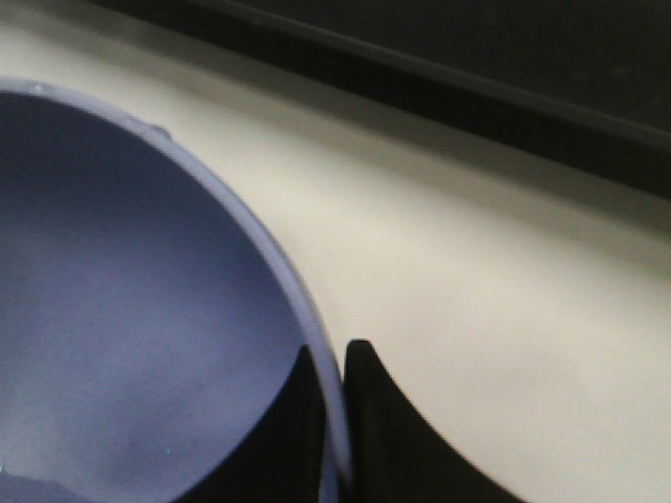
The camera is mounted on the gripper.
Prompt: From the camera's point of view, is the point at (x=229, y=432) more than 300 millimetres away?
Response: no

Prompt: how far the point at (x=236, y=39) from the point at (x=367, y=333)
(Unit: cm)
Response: About 21.1 centimetres apart.

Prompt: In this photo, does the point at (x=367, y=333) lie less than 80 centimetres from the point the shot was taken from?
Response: yes

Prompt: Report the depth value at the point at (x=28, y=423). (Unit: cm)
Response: Roughly 15.5 centimetres from the viewpoint.

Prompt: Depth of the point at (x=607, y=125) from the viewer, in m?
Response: 0.235 metres, roughly.

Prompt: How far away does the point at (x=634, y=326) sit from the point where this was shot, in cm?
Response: The camera is 30.4 centimetres from the point at (x=634, y=326).

